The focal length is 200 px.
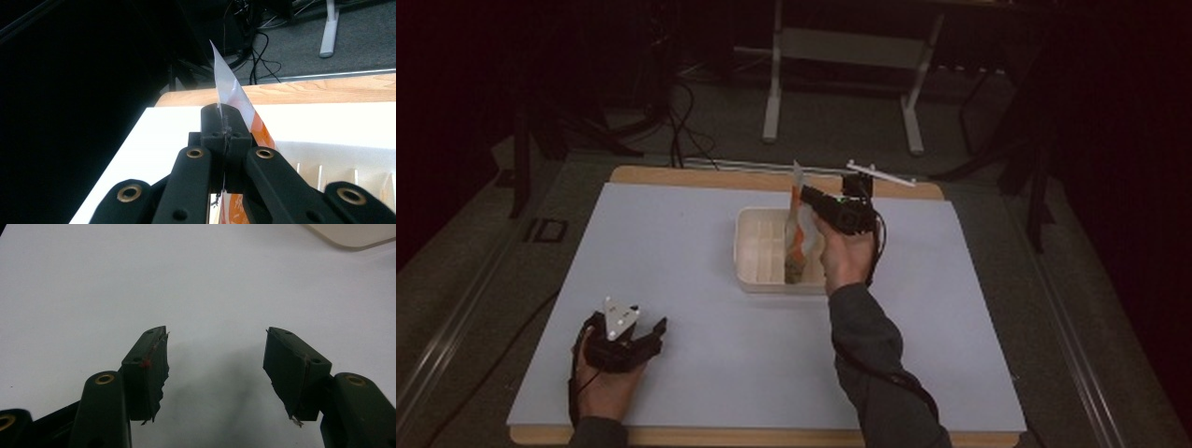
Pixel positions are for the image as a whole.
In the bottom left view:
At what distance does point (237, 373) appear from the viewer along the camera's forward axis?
12.6 cm

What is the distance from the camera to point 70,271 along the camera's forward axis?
0.194m

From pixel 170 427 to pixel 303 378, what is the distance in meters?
0.075

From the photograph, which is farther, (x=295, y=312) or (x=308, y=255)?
(x=308, y=255)

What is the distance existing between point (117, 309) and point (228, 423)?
11.7 cm

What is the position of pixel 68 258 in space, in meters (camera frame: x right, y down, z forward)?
(-0.134, -0.081, 0.208)

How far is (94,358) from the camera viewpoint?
0.450 ft

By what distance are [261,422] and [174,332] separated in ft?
0.257

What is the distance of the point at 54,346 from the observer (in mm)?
143

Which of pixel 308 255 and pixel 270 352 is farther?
pixel 308 255

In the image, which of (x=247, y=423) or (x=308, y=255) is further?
(x=308, y=255)

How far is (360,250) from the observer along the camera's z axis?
0.183 meters

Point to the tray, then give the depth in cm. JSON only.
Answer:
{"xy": [355, 236], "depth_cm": 19.8}

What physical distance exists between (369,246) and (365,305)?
8.4 cm

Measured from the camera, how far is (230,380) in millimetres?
123

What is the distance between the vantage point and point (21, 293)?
179mm

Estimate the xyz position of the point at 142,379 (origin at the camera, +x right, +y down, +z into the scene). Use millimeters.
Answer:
(-19, 15, 71)

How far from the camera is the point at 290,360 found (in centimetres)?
7.8
